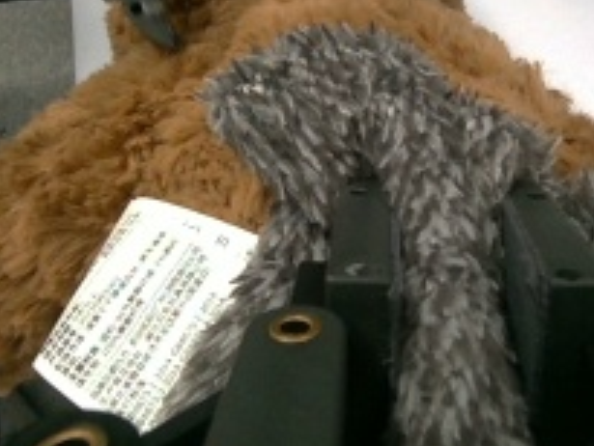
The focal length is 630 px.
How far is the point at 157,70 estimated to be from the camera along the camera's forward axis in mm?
187

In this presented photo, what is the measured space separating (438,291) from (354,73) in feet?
0.219

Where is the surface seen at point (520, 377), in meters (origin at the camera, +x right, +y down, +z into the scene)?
(0.029, 0.020, 0.079)

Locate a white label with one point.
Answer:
(143,282)

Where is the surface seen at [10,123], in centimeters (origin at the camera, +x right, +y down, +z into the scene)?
(-59.0, -21.1, 138.2)

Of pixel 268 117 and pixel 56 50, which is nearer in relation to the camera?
pixel 268 117

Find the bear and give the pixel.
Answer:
(99,169)

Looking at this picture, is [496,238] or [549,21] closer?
[496,238]

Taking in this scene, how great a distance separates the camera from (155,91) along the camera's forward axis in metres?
0.183

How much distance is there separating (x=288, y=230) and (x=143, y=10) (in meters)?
0.096

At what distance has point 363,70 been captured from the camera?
135mm

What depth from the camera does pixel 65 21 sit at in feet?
5.149

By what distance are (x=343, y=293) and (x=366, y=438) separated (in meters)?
0.018

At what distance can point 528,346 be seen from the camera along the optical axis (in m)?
0.076

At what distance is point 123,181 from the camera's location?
16.8cm

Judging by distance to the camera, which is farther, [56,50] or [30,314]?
[56,50]

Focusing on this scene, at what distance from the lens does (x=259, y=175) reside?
0.125m

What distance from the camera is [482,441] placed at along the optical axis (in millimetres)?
69
